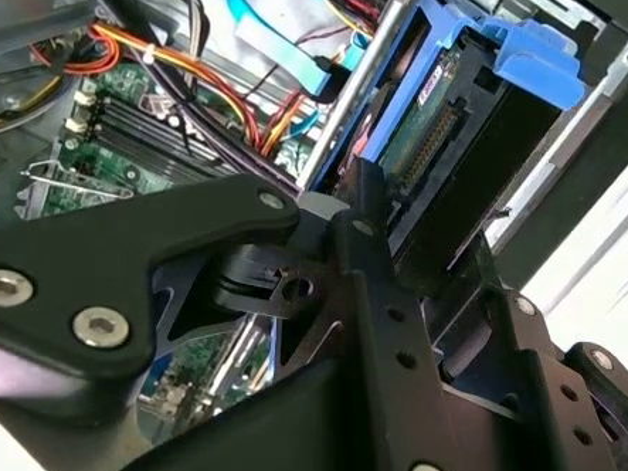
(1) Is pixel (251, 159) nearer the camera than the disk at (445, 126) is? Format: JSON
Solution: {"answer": false}
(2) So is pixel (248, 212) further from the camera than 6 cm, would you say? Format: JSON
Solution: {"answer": true}
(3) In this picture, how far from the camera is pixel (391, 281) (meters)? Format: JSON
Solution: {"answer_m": 0.100}
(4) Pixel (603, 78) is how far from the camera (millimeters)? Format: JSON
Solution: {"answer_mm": 194}
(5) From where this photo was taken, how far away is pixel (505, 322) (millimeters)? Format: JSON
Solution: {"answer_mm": 113}
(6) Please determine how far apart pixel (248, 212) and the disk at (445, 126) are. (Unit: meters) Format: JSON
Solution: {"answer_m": 0.053}
